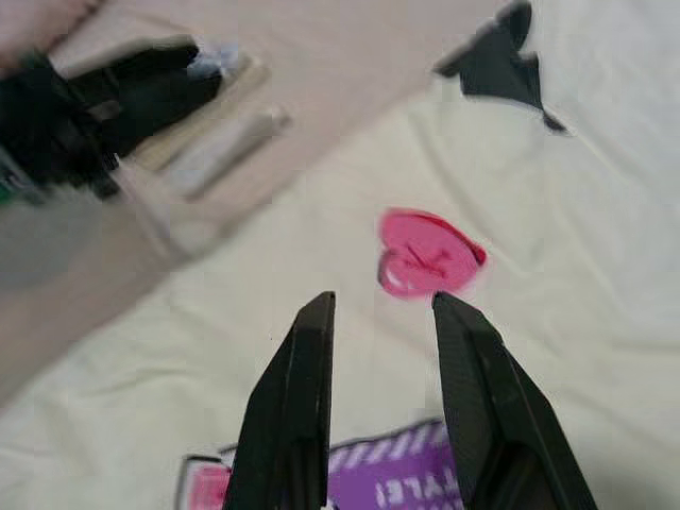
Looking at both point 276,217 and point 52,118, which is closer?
point 52,118

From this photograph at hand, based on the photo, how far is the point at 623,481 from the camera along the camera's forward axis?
184 mm

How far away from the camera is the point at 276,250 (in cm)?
33.7

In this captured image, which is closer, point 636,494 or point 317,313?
point 317,313

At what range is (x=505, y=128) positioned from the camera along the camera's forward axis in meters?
0.325

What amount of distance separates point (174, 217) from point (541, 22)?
414 millimetres

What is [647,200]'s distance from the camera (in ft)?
0.859

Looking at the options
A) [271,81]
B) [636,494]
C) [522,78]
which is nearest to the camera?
[636,494]

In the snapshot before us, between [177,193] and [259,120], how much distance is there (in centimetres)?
13.3

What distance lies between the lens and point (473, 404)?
7.8 cm

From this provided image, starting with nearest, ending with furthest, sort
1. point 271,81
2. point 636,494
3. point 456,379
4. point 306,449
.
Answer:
point 306,449 < point 456,379 < point 636,494 < point 271,81

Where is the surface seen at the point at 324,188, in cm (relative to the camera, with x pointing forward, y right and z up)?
(35.3, -1.4, 5.2)

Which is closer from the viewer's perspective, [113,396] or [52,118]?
[52,118]

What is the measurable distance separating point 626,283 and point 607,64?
195mm

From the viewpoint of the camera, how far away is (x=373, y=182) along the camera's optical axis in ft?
1.107

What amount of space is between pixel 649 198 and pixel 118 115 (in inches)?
12.67

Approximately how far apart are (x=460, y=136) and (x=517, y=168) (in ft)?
0.176

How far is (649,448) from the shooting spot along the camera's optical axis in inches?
7.43

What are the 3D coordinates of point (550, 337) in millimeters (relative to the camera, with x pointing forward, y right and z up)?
(230, 112, -46)

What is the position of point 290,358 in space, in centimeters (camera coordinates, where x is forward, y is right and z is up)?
(8.0, -0.9, -2.0)

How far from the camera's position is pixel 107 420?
0.318 metres

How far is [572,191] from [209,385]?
276 mm

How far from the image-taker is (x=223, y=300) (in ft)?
1.089
